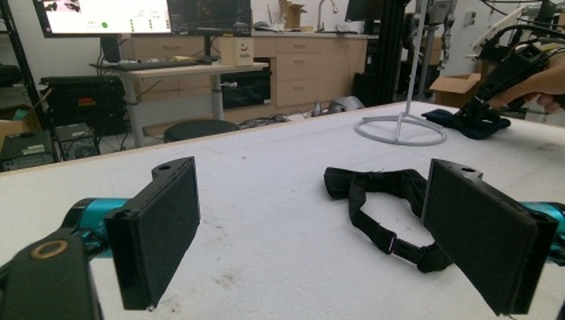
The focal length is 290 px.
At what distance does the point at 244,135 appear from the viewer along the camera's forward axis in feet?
1.462

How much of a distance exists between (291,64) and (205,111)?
1.223 meters

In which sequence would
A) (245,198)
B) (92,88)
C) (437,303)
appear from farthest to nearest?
(92,88) > (245,198) > (437,303)

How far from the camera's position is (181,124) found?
1286 millimetres

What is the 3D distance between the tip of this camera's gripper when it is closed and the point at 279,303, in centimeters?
8.9

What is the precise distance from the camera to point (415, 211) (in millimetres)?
243

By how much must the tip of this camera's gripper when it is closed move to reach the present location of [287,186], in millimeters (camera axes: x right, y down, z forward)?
(-5, 19, 181)

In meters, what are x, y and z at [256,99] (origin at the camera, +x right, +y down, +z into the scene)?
(-0.259, -0.602, 2.880)

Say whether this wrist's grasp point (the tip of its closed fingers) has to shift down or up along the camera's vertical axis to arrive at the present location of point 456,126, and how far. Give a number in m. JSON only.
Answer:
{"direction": "up", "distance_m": 0.064}

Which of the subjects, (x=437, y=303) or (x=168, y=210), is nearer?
(x=168, y=210)

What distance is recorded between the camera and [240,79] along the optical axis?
8.942 feet

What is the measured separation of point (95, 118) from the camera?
212.3 centimetres

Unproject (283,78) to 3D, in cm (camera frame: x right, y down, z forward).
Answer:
(0.6, -82.5, 291.6)

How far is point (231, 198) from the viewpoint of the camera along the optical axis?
271mm

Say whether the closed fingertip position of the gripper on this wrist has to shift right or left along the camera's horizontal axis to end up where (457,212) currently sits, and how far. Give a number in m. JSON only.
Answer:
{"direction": "right", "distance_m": 0.042}

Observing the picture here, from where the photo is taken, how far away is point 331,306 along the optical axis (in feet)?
0.530

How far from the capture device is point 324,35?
9.727ft

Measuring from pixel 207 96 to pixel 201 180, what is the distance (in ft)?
6.033

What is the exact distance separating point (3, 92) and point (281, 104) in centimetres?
226.5

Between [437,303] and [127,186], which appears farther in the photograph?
[127,186]

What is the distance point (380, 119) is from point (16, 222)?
0.508 metres

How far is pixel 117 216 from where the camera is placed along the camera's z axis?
0.062m

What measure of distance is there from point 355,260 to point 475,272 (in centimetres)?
12.5

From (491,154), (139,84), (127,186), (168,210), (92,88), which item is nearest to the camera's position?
(168,210)

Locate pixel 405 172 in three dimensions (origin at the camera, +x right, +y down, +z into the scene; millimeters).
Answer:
(121, 13, 285)

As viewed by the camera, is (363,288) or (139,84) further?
(139,84)

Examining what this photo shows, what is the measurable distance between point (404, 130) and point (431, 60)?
3491 mm
